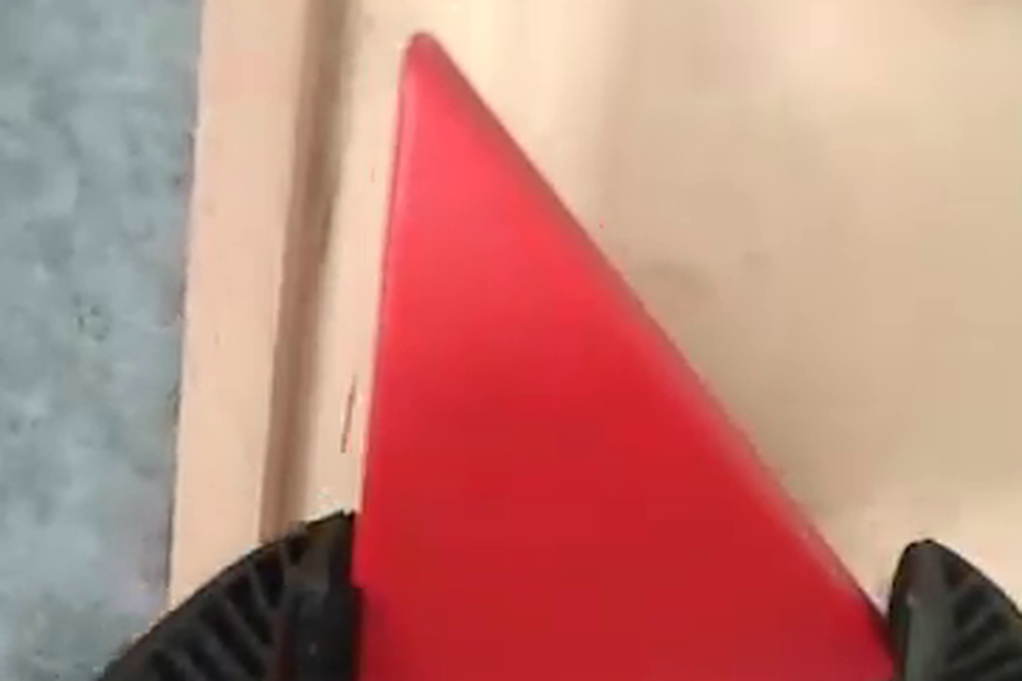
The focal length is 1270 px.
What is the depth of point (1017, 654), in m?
0.10
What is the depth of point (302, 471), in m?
0.15
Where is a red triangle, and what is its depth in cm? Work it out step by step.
Pixel: (606, 609)
Edge pixels: (363, 500), (822, 543)
Size in the image = √((822 − 363)² + (543 − 500)²) = 461 px
Physical size ≈ 4.1 cm
Distance = focal length × physical size / size in the image = 1270 × 4.1 / 461 = 11.3 cm
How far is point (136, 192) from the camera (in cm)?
14.3
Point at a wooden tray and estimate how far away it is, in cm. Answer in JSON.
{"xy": [989, 136], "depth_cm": 13.0}
